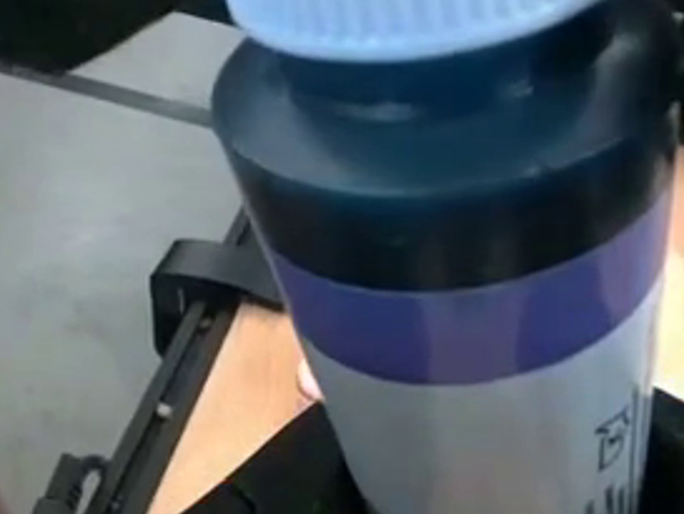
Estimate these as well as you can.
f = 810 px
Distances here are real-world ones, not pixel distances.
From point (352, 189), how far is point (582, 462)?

0.04 metres

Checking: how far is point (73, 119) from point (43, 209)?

0.32 metres

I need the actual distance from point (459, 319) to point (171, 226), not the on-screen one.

1.64 metres

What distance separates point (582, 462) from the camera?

0.07 metres

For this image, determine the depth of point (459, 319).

0.06 metres

